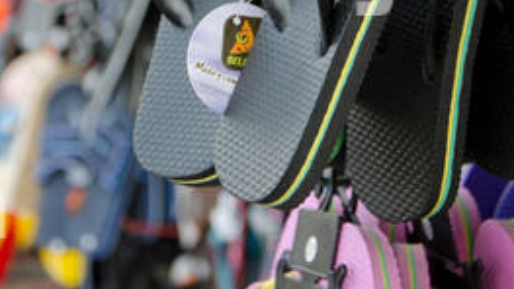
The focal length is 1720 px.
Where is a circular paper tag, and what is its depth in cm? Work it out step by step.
Location: (221, 51)
Opposite edges: (204, 102), (241, 2)
Apparent size = √((241 - 204)² + (102 - 2)²) = 107 px
Actual size ≈ 5.0 cm
Depth = focal length × actual size / apparent size = 1720 × 5.0 / 107 = 80.4 cm
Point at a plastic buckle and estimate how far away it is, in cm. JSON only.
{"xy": [309, 276], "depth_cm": 90.4}
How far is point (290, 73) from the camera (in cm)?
77.7
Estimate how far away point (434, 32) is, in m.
0.790
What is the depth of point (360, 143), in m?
0.835
